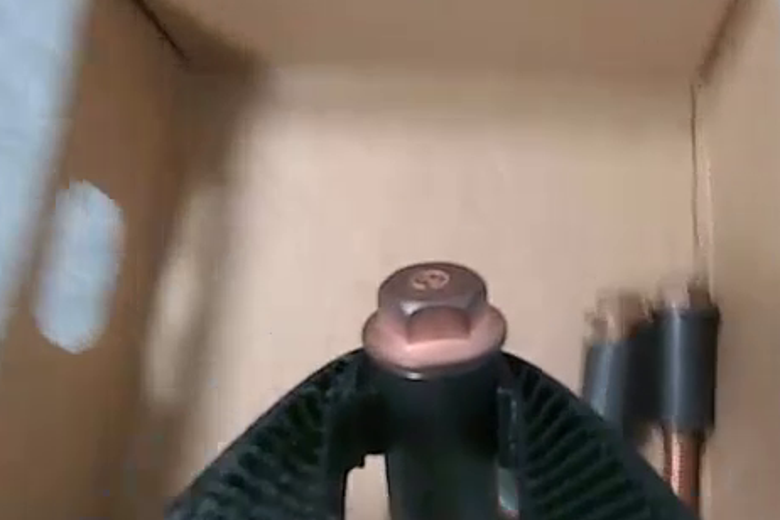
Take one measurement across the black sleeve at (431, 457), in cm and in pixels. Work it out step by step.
Real span ~ 1.8 cm
Edges: (385, 460), (496, 455)
Span in pixels = sqrt((496 - 385)**2 + (460 - 455)**2) = 111 px
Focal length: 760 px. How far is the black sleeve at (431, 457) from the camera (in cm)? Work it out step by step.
Distance = focal length * real span / span in pixels = 760 * 1.8 / 111 = 12.3 cm
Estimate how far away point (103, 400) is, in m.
0.225
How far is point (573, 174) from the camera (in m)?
0.241
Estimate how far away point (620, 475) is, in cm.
10.2
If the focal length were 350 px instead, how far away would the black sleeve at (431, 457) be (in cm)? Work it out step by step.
Distance = focal length * real span / span in pixels = 350 * 1.8 / 111 = 5.7 cm
